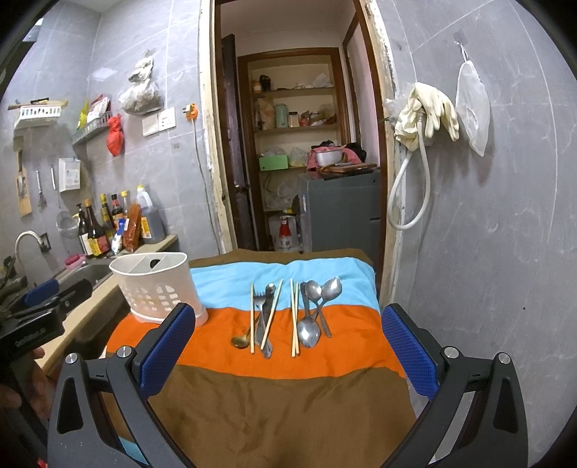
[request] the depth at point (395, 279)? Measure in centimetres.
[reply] About 94.0 centimetres from the camera.
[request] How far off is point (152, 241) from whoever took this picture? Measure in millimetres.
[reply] Approximately 815 millimetres.
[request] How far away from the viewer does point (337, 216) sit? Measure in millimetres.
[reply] Maybe 1223 millimetres.
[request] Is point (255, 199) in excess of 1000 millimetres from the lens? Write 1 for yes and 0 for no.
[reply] 1
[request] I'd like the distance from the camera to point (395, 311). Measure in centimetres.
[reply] 9.4 centimetres.
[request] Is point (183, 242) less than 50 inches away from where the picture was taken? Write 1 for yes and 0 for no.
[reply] 1
